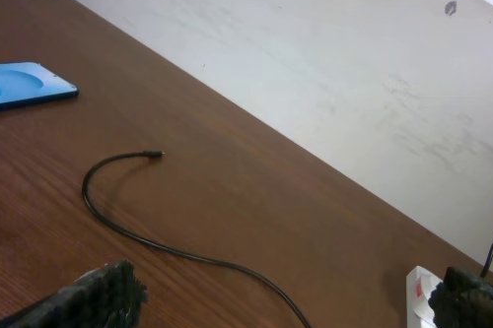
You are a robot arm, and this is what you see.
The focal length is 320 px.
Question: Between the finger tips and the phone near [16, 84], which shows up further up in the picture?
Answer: the phone near [16, 84]

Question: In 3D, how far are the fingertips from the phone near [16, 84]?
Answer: 43 cm

